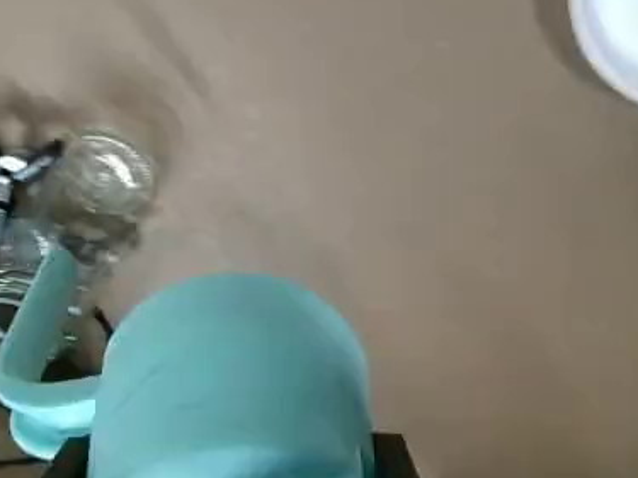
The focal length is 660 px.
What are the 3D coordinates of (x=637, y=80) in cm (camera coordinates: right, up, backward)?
(19.3, 9.6, -41.0)

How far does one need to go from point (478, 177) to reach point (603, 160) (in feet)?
0.266

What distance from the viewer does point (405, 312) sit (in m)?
0.550

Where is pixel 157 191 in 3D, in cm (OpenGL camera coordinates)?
(-12.5, 3.7, -49.9)

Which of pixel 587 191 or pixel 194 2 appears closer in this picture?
pixel 194 2

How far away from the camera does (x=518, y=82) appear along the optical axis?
0.426 metres

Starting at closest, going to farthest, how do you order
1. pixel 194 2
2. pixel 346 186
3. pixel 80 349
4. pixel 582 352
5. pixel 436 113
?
pixel 194 2 < pixel 436 113 < pixel 346 186 < pixel 582 352 < pixel 80 349

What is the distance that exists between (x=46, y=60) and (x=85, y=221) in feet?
0.427

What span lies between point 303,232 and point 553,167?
0.185 m

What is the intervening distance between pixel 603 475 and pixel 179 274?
1.466 ft

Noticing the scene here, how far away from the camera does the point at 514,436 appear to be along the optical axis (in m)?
0.628

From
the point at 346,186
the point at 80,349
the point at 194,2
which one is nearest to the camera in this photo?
the point at 194,2

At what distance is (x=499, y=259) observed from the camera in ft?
1.675

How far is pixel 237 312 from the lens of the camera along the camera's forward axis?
0.142 m

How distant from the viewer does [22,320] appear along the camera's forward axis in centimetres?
19.4

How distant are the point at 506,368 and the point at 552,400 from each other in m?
0.058

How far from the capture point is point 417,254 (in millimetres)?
514

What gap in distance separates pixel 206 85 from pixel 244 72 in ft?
0.094

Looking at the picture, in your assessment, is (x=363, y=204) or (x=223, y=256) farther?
(x=223, y=256)

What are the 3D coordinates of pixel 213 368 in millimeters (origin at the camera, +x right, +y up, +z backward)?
(-21, -25, -129)

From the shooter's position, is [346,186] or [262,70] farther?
[346,186]

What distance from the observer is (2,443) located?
2.351 ft

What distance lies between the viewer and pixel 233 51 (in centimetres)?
42.9
